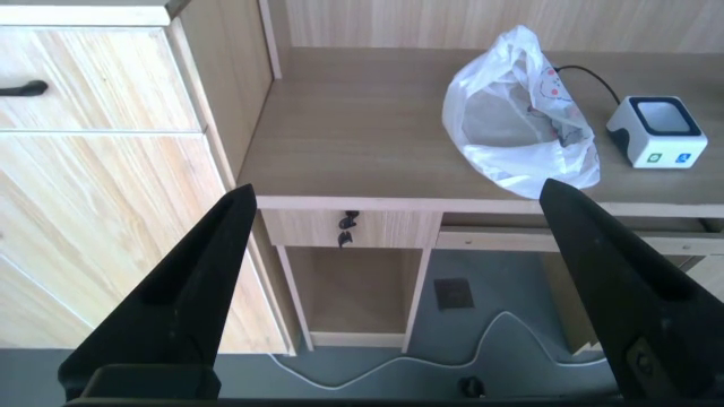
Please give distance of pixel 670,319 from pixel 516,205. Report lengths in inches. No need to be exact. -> 20 inches.
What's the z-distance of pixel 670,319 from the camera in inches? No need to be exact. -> 3 inches.
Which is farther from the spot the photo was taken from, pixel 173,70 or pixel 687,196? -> Pixel 687,196.
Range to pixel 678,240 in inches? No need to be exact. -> 25 inches.
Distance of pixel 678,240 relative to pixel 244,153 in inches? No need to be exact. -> 29 inches.
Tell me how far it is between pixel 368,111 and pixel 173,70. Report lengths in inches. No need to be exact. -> 14 inches.
